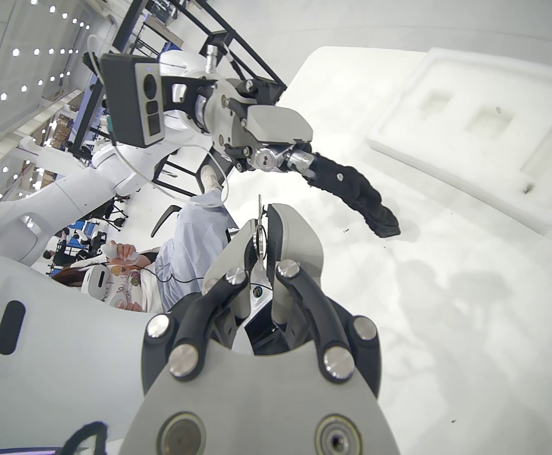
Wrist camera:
Depth difference? the point at <320, 212> vs. the point at <124, 132>.
Answer:
About 12.3 inches
Which is more close to camera, the point at <265, 319> or the point at <120, 102>?
Answer:
The point at <120, 102>
For this image, determine the depth of the point at <217, 272>.
Answer:
About 3.7 inches
What's the depth to the point at <214, 206>?
Answer:
About 30.9 inches
